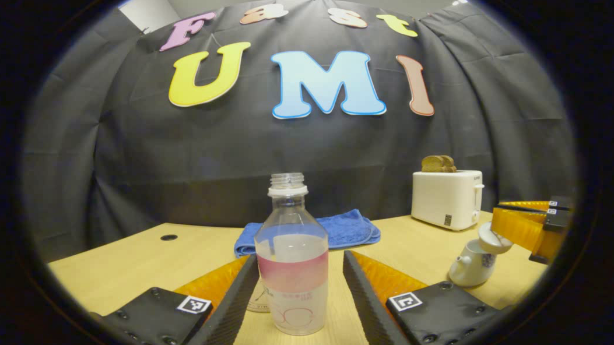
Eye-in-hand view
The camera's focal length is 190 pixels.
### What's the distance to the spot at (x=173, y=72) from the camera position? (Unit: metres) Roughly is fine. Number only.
0.51

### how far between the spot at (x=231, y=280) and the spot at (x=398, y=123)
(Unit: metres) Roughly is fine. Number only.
0.67

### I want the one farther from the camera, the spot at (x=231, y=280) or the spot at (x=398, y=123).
spot at (x=398, y=123)

